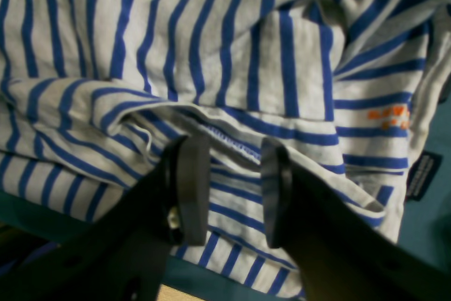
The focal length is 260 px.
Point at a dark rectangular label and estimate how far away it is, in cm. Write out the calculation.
Location: (422, 175)
Edges: (407, 200), (433, 152)
Apparent span = sqrt((433 - 407)^2 + (200 - 152)^2) = 55 px
True span: about 3.4 cm
Depth = focal length * true span / apparent span = 260 * 3.4 / 55 = 16.1 cm
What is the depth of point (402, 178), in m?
0.149
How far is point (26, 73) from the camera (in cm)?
16.5
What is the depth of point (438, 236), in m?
0.171
